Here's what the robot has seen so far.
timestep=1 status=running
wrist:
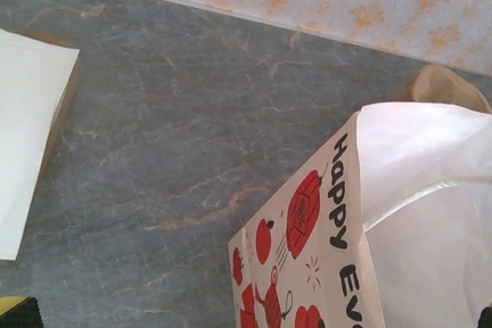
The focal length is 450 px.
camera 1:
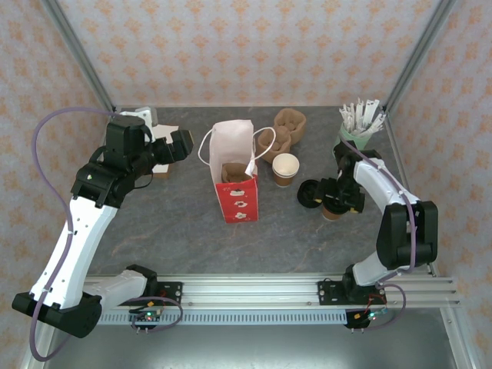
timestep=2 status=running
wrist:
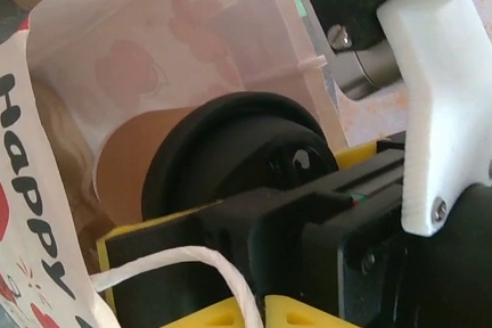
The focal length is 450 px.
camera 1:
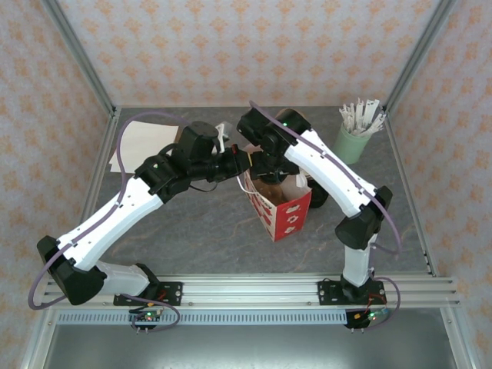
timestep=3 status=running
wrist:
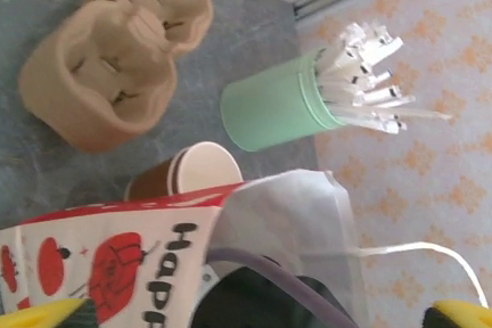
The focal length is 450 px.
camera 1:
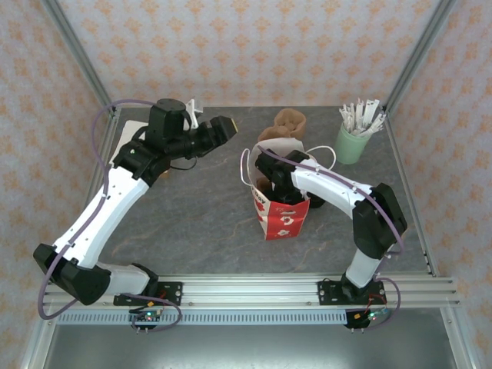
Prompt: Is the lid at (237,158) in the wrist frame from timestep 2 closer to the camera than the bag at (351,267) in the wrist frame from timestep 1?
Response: Yes.

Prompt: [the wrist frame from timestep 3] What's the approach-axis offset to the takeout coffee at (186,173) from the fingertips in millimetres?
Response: About 298mm.

